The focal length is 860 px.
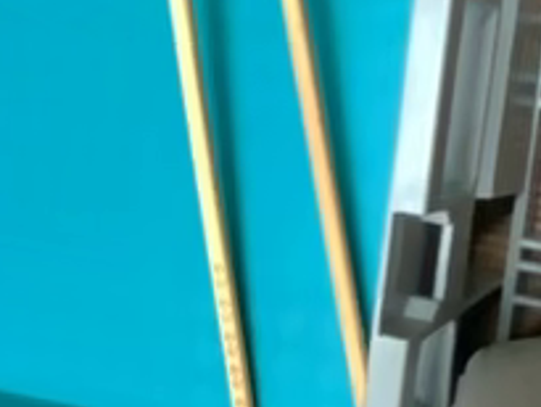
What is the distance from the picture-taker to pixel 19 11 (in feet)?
1.204

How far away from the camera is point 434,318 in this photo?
0.211m

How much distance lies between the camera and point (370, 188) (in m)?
0.302

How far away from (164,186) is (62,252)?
2.22 inches

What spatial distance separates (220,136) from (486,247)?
0.111m

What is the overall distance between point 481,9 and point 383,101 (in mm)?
95

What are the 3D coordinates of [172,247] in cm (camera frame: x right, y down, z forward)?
(-3.5, 1.6, 34.5)

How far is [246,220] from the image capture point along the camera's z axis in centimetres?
32.8

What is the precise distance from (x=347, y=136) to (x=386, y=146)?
0.015 metres

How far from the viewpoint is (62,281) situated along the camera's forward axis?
37.2 cm

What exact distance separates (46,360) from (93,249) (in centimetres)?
5.4

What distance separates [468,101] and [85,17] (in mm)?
193

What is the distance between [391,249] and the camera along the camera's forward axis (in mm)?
196

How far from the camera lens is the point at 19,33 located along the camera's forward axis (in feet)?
1.208

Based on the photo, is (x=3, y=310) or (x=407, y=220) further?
(x=3, y=310)

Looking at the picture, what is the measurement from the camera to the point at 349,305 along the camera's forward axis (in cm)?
30.0

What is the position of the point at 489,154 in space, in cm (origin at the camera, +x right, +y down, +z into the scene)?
(5.9, -1.3, 22.3)

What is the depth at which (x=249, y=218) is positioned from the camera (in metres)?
0.327

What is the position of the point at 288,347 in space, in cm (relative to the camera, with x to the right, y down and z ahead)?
(0.8, 5.3, 32.4)
